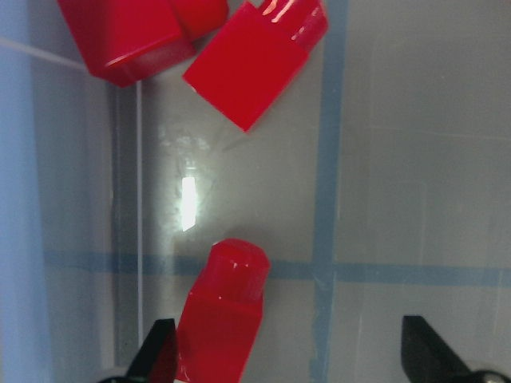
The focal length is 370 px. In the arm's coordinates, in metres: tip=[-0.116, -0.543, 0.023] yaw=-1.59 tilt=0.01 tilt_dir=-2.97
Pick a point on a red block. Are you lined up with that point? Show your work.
Red block: at (261, 48)
Going straight down, the gripper lands at: (282, 302)
Error right in the picture ≈ -0.010 m
Error up in the picture ≈ 0.114 m
Picture right, in the arm's axes = (cos(yaw), sin(yaw)) = (cos(-1.59), sin(-1.59)) = (-0.019, -1.000)
Picture up, in the arm's axes = (-sin(yaw), cos(yaw)) = (1.000, -0.019)
Move = error right × picture right + error up × picture up = -0.010 × (-0.019, -1.000) + 0.114 × (1.000, -0.019) = (0.114, 0.008) m
Goal = tip + move = (-0.116, -0.543) + (0.114, 0.008) = (-0.002, -0.535) m
Length of the move = √(0.114² + 0.008²) = 0.114 m
Lined up (within 0.02 m)? 0.114 ≥ 0.02, so no
